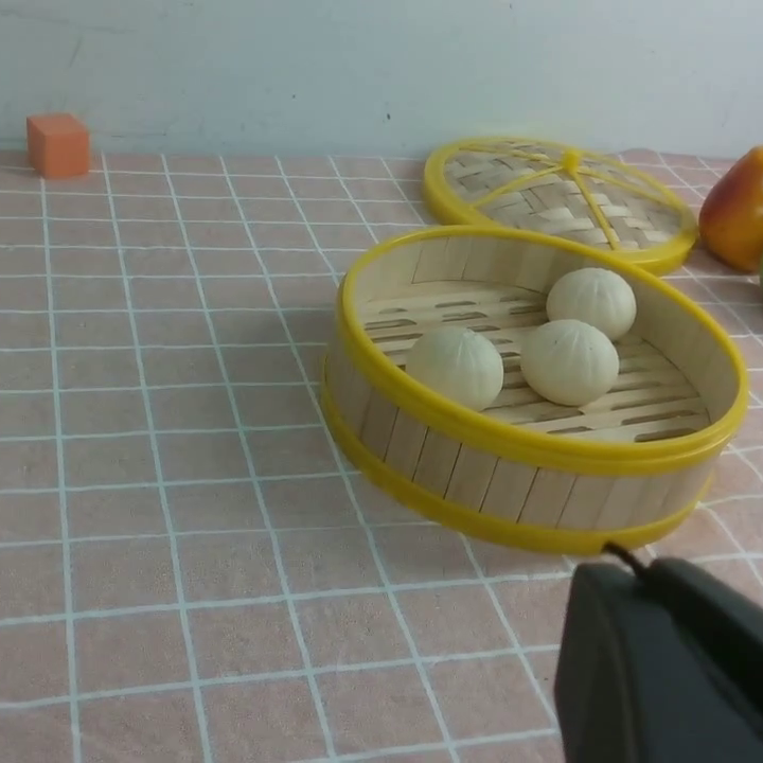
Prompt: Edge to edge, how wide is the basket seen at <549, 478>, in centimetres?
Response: 20.1

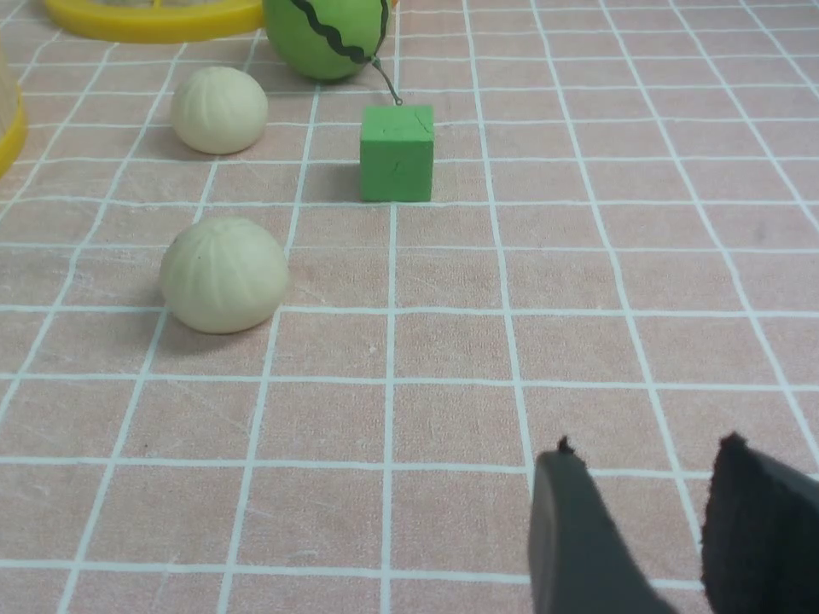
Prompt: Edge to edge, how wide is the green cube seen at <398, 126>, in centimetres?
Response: 3.6

